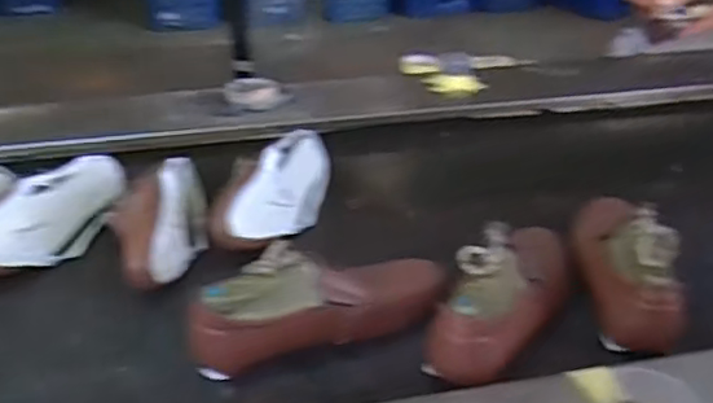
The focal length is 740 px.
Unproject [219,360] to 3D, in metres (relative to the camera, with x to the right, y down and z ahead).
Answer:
(-0.131, 0.152, 0.704)

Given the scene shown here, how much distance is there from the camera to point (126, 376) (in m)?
0.710

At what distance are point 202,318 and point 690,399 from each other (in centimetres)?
42.7

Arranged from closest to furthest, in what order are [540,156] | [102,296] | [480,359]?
[480,359], [102,296], [540,156]

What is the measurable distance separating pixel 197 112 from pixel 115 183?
11.87 inches

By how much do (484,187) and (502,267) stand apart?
43.3cm

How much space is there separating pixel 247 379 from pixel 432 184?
0.518 meters

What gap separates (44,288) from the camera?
2.799 feet

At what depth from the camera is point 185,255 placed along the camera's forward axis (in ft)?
2.873

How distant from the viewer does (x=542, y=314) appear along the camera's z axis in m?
0.724

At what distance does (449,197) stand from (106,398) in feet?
1.959

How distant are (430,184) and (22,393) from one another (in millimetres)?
651

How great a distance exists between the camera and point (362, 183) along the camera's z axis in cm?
109.3

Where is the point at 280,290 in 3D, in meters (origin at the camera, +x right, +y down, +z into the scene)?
(-0.072, 0.084, 0.699)

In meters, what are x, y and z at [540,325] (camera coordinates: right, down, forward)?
(0.179, 0.121, 0.721)

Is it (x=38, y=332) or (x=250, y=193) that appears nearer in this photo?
(x=38, y=332)

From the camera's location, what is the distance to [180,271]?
0.851m

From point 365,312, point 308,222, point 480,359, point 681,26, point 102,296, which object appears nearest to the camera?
point 480,359

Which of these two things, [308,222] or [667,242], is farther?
[308,222]

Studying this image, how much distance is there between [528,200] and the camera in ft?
3.615

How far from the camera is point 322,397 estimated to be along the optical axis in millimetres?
701

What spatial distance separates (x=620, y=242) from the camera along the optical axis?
0.796m

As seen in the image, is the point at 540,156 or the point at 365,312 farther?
the point at 540,156
